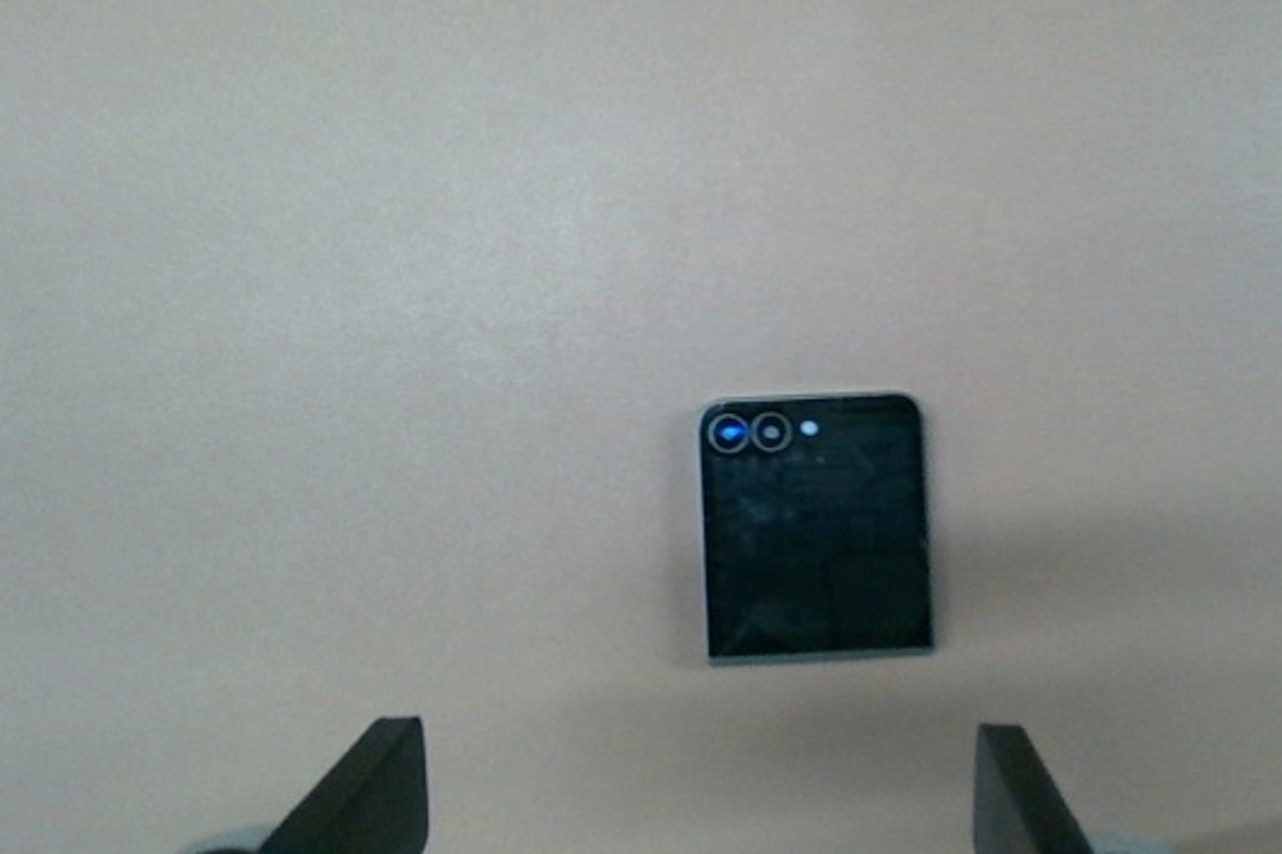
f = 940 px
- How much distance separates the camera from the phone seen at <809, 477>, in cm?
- I'd say 29.6 centimeters.
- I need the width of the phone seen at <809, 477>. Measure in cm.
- Around 7.0 centimeters, I'd say.
